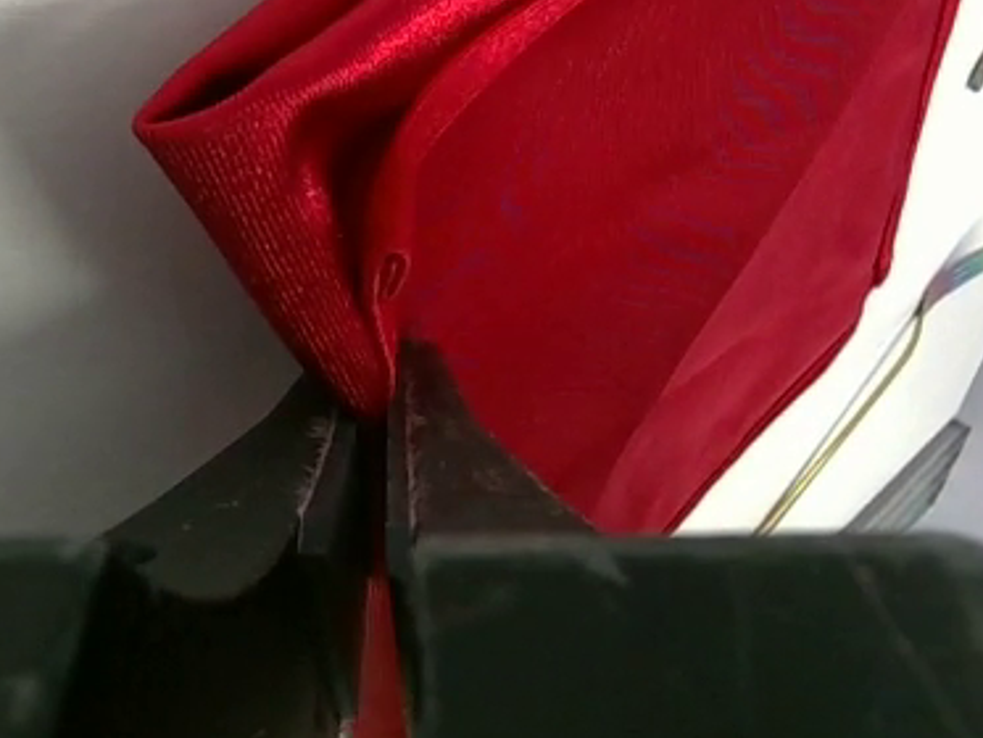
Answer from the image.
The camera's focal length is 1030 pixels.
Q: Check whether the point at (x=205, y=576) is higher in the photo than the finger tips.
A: no
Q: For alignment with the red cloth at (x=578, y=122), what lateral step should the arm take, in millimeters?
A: 30 to the right
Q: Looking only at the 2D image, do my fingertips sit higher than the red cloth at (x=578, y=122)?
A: no
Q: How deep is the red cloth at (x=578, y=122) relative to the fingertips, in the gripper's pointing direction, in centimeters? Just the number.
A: 3.6
